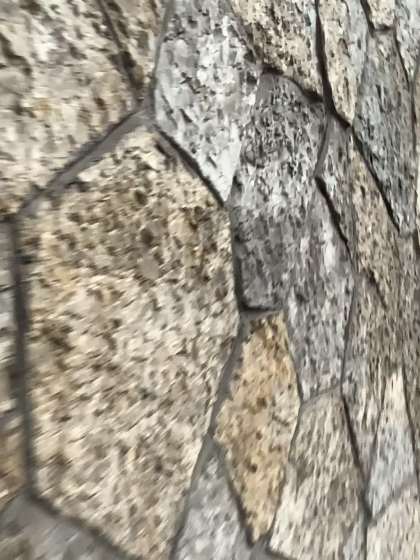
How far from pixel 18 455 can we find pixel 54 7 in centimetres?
54

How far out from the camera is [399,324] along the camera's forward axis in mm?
2146

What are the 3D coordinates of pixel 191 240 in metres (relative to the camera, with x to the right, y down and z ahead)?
(-0.03, -0.06, 1.20)

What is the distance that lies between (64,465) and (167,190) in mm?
441

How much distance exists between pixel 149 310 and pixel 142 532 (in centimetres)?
32

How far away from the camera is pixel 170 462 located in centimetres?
113

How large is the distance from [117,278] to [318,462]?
0.83m

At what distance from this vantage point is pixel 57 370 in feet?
2.98

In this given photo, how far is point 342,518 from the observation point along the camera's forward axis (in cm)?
178

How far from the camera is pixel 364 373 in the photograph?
191 centimetres

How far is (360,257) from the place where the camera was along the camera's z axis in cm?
190

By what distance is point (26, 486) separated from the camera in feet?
2.80

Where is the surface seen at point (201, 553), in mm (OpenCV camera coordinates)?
(-13, 453, 1217)

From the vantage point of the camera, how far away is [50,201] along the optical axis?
90 centimetres

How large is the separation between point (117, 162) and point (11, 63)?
0.21 m

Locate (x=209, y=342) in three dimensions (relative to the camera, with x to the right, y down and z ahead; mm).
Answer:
(-2, 103, 1238)

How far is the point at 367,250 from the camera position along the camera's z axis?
1.95 metres
